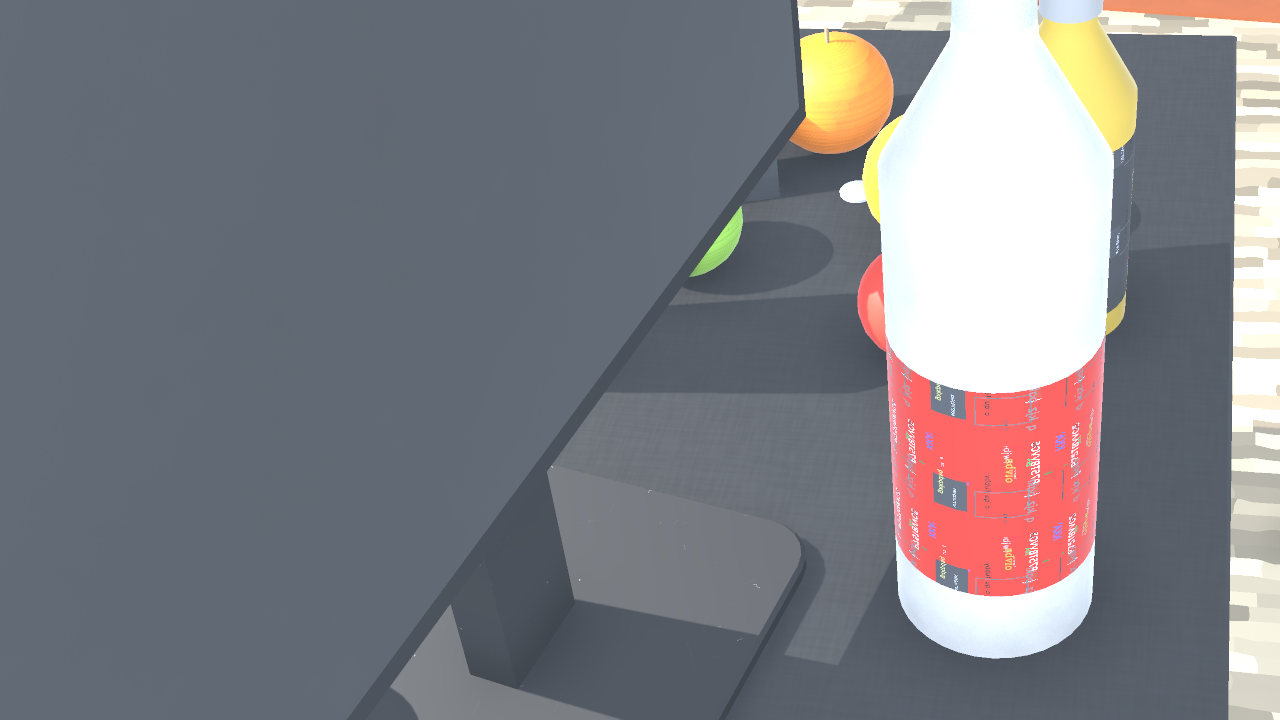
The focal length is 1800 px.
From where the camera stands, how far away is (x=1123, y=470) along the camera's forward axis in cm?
87.5

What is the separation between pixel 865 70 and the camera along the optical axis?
107.6 centimetres

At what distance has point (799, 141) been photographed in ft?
3.607

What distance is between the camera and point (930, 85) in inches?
25.92

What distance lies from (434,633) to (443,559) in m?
0.146

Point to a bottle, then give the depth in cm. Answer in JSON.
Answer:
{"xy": [995, 337], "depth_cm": 68.0}

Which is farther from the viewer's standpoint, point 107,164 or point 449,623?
point 449,623

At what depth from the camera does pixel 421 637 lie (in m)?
0.696

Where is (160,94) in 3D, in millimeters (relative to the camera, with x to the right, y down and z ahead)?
(-134, -74, 503)

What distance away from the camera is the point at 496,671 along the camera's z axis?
31.54 inches

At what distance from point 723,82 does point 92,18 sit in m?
0.419

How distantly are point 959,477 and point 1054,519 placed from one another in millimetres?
48

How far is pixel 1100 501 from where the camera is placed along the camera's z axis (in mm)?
861

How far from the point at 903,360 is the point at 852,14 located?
2.045m

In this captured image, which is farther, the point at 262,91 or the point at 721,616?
the point at 721,616

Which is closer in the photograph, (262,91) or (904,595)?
(262,91)

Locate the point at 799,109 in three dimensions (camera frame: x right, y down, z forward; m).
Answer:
(0.084, -0.131, 0.944)

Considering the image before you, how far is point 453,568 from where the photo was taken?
707mm
